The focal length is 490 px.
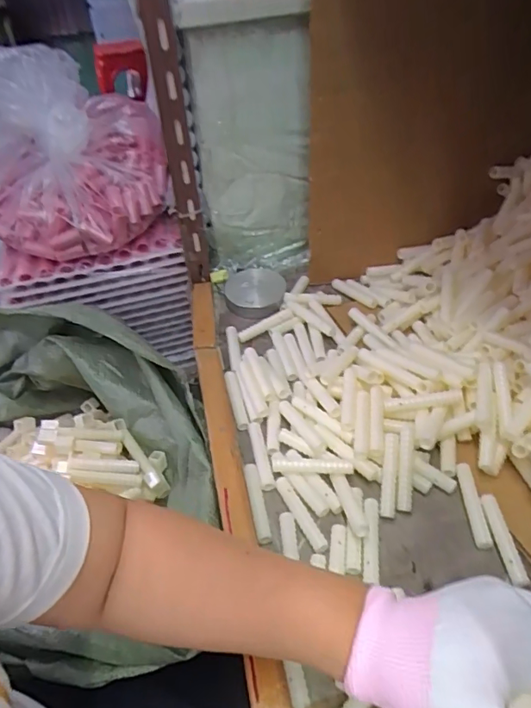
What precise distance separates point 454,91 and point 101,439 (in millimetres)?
652

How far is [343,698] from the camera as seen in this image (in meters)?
0.358

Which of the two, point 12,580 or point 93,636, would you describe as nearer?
point 12,580

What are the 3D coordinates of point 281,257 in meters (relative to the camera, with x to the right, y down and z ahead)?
(0.026, -0.155, 0.786)

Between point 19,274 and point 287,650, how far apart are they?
0.649m

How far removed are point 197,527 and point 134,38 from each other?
1.974 m

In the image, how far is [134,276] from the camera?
2.470ft

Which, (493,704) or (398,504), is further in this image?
(398,504)

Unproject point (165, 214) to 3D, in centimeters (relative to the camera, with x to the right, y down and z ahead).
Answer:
(-15.6, -21.8, 76.5)

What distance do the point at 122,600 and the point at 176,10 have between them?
0.571 metres

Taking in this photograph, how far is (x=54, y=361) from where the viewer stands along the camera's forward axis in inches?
26.90

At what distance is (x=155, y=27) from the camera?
492 mm

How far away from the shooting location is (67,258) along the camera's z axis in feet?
2.385

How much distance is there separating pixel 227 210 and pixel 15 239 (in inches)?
12.29

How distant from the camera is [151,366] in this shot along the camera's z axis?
0.581 meters

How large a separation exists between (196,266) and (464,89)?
0.426 meters

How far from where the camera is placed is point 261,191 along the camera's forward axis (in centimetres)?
72.4

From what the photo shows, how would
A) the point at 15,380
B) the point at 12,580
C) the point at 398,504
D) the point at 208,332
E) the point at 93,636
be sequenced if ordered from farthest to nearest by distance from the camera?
1. the point at 15,380
2. the point at 208,332
3. the point at 398,504
4. the point at 93,636
5. the point at 12,580

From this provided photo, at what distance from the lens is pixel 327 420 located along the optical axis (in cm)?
51.7

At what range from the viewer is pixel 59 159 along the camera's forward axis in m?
0.720

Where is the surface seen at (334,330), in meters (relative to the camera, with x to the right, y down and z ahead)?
(0.089, -0.030, 0.630)

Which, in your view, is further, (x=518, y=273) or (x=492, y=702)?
(x=518, y=273)

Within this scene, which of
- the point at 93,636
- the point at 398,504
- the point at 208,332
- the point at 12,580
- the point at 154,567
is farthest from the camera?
the point at 208,332
